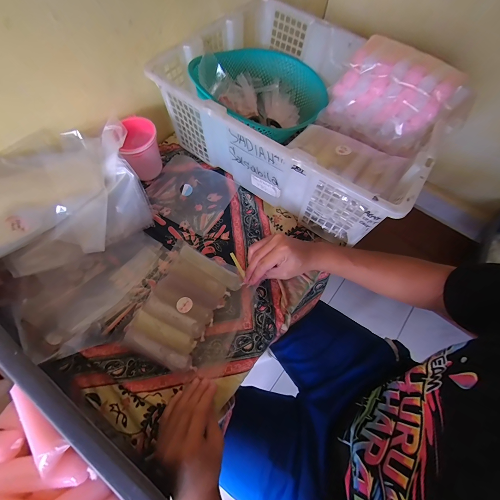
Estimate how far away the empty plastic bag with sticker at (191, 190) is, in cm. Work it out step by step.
Endpoints: (157, 177), (223, 213)
Real size ≈ 15.2 cm
Apparent size = sqrt((223 - 157)^2 + (213 - 177)^2) = 75 px
Focal length ≈ 250 px
Distance from the camera = focal length * real size / apparent size = 250 * 15.2 / 75 = 50.7 cm
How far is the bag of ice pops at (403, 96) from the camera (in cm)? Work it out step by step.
Endpoints: (342, 75), (458, 126)
Real size ≈ 21.8 cm
Apparent size = sqrt((458 - 342)^2 + (126 - 75)^2) = 127 px
Distance from the camera = focal length * real size / apparent size = 250 * 21.8 / 127 = 42.9 cm
